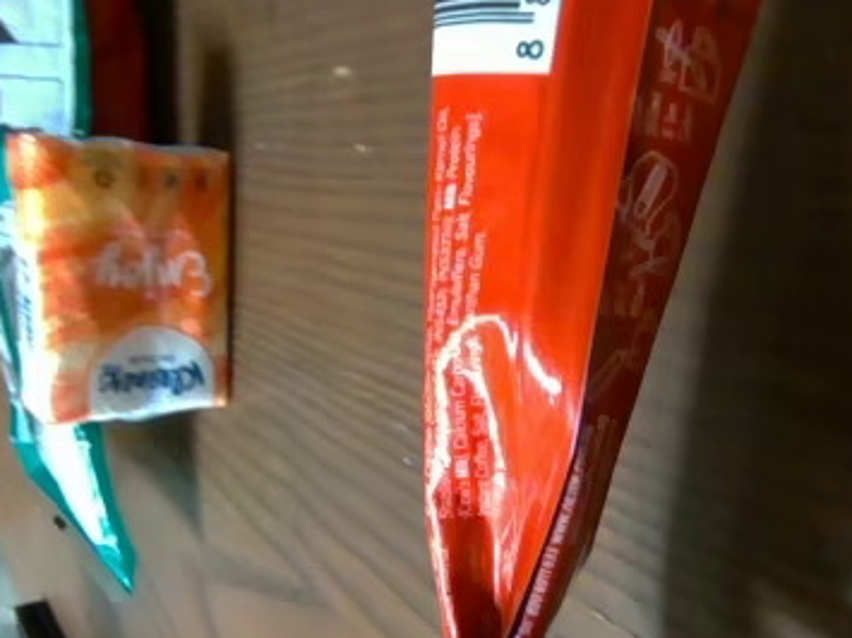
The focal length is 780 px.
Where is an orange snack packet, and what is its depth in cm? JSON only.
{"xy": [121, 324], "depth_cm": 20.8}
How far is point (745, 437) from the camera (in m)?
0.100
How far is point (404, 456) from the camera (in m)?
0.163
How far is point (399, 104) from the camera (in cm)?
14.9
